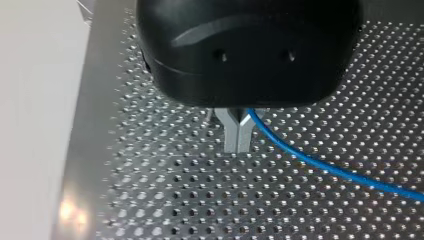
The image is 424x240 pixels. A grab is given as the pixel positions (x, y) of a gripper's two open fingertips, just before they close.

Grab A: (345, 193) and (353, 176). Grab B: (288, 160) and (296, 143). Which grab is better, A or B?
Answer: B

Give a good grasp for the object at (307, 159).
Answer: [[305, 171], [312, 150]]

